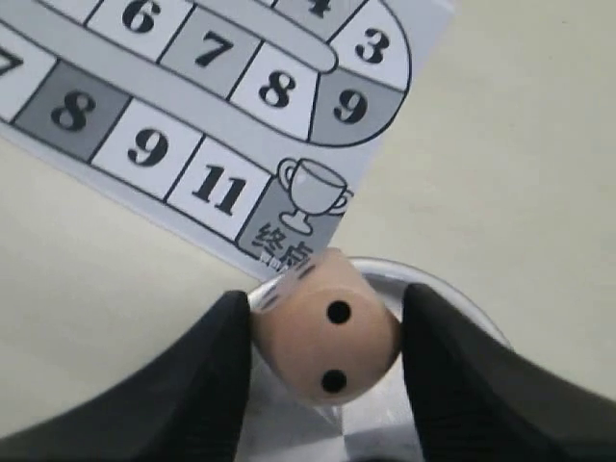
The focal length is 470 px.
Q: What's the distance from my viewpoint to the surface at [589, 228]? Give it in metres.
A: 0.299
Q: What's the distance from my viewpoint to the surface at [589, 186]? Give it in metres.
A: 0.304
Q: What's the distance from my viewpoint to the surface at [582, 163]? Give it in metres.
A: 0.306
